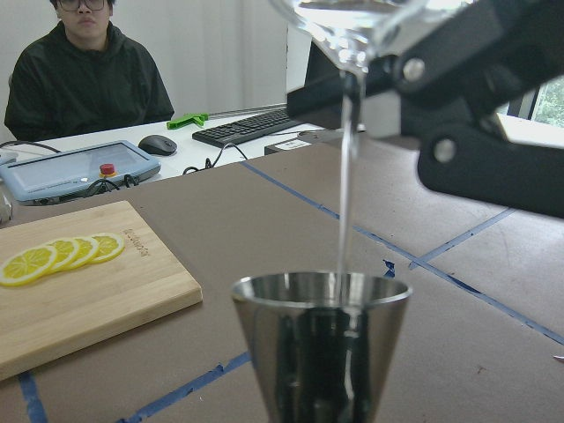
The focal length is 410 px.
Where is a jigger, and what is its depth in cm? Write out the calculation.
Position in the image: (322, 344)
Edge pixels: (248, 347), (393, 347)
Size in the image = 393 − 248 = 145 px
True size ≈ 4.4 cm
Distance from the camera = focal length × true size ÷ size in the image = 410 × 4.4 ÷ 145 = 12.4 cm
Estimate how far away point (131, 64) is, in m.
1.502
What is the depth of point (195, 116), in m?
1.354
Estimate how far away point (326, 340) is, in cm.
11.3
